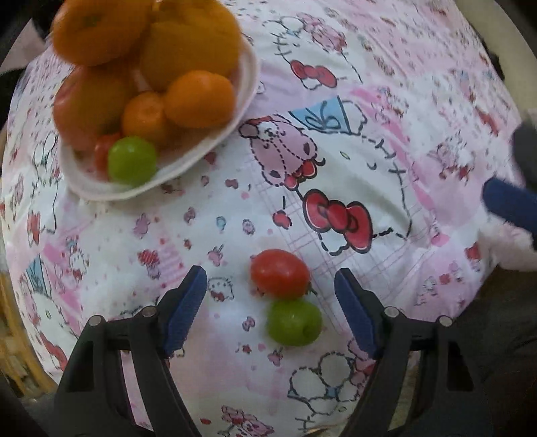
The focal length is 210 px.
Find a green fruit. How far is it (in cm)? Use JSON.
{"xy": [293, 322], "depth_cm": 10.5}
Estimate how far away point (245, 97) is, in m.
0.126
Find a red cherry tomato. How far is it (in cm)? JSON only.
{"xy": [278, 273], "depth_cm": 11.4}
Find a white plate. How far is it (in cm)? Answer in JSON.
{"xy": [92, 192], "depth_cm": 10.5}
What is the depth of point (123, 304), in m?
0.115
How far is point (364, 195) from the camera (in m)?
0.141
